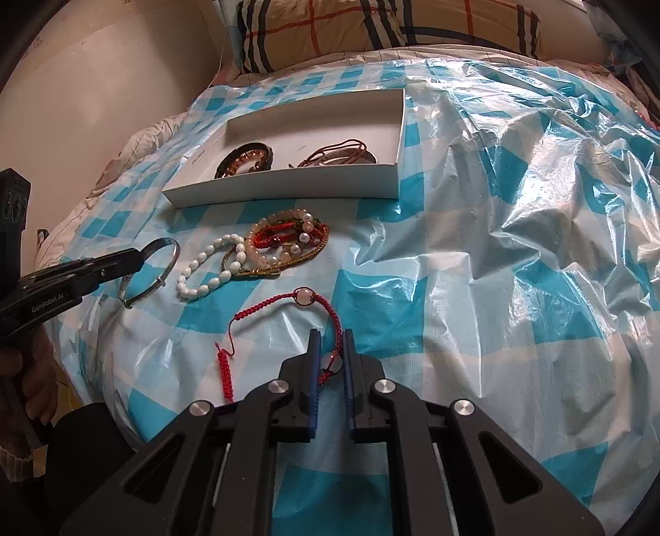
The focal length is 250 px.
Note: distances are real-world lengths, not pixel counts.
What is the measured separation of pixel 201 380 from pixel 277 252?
0.349ft

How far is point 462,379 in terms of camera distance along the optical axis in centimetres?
9.1

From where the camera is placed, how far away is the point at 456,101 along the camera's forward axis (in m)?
0.231

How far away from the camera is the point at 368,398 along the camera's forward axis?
0.076 m

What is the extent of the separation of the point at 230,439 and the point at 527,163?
0.849 feet

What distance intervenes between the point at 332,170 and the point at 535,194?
0.523 ft

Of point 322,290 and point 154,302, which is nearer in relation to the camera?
point 322,290

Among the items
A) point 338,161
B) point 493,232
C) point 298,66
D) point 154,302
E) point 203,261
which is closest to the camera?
point 493,232

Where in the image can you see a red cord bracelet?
(303, 297)

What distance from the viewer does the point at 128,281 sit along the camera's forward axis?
18.6 cm

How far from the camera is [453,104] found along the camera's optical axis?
22.3cm

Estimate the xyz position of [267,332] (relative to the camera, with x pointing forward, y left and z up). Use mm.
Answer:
(130, 34, -30)

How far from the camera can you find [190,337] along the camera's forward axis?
5.46 inches

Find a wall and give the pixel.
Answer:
[102,82]

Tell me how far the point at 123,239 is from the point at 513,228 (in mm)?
460

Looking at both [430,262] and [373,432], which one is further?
[430,262]

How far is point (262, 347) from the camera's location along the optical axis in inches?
4.87

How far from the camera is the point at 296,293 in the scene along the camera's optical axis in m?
0.145

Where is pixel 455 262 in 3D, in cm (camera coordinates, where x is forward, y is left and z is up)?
(14.2, -7.5, 0.9)
